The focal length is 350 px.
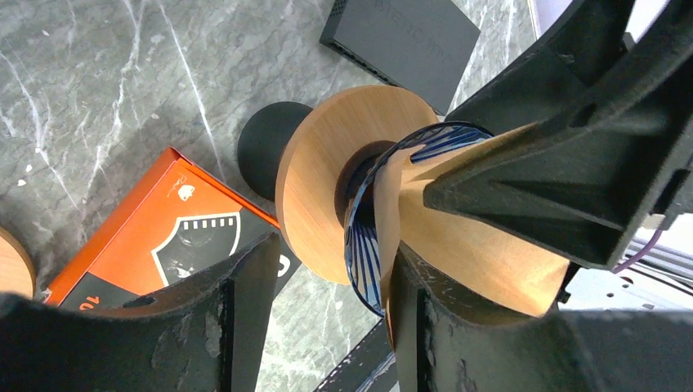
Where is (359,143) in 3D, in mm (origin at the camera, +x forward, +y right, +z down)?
(192, 8, -30)

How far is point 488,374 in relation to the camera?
5.2 centimetres

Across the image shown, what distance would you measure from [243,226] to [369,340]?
277mm

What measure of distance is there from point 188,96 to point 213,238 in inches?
4.39

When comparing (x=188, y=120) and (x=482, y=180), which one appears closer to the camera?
(x=482, y=180)

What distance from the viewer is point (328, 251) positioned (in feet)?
0.659

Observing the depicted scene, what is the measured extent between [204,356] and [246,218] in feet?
0.635

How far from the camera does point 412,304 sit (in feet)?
0.295

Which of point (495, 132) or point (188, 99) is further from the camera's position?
point (188, 99)

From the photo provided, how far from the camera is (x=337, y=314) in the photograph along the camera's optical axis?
41.6 cm

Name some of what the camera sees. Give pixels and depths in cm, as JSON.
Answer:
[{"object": "filter", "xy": [490, 257], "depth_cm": 15.7}, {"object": "wooden collar", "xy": [315, 188], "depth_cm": 18.5}]

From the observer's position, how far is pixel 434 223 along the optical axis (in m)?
0.164

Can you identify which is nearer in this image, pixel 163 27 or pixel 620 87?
pixel 620 87

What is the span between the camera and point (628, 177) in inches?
4.80

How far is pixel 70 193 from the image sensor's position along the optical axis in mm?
247

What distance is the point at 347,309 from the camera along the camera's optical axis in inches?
16.62

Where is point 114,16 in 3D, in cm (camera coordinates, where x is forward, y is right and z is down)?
(23.4, -15.5, -12.2)

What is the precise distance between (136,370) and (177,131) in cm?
25.2
